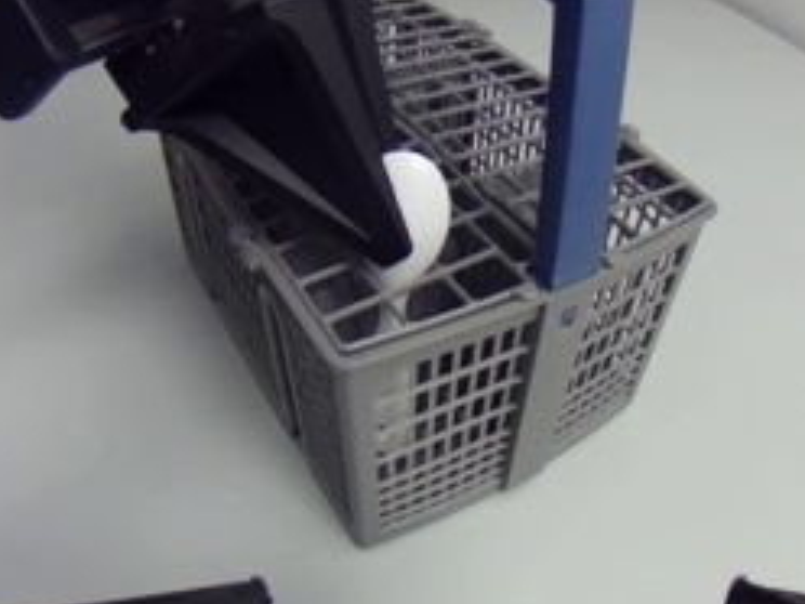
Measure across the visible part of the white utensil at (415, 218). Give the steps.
True span ≈ 3.7 cm
Opposite edges: (409, 286), (421, 153)
Span in pixels = √((421 - 409)² + (286 - 153)²) = 134 px
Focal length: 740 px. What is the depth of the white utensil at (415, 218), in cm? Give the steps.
Depth = focal length · true span / span in pixels = 740 · 3.7 / 134 = 20.4 cm
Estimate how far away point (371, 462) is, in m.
0.237
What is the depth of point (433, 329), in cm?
19.9
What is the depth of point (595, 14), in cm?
15.2
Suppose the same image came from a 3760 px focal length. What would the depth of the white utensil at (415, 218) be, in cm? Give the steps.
Depth = focal length · true span / span in pixels = 3760 · 3.7 / 134 = 103.8 cm
